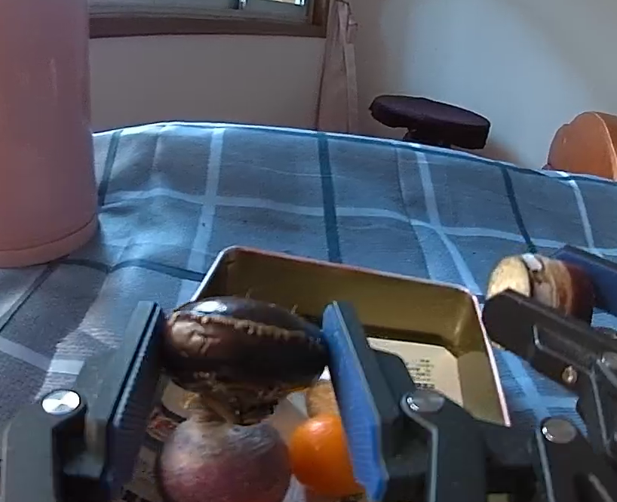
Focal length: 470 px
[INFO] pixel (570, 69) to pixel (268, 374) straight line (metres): 2.609
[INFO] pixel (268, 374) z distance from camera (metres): 0.102
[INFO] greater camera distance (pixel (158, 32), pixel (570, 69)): pixel (570, 69)
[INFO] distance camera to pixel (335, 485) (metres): 0.166
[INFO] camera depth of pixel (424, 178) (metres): 0.443
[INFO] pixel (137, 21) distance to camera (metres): 1.138
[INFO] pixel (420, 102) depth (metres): 2.242
